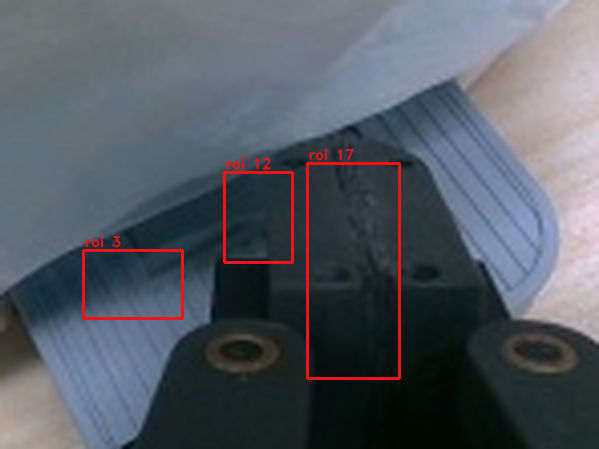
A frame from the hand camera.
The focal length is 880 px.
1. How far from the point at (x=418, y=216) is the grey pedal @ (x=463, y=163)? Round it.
4cm.
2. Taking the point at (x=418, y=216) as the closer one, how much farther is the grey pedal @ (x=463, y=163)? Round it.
4cm.
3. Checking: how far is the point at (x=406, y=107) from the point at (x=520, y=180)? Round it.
2cm.
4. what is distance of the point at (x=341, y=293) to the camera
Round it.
8cm.
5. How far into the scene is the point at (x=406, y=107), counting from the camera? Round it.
12cm.
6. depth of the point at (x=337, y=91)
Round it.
10cm.
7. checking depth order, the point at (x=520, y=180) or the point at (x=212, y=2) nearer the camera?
The point at (x=212, y=2).
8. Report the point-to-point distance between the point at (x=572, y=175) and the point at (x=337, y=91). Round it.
6cm.
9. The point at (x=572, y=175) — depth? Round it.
14cm.
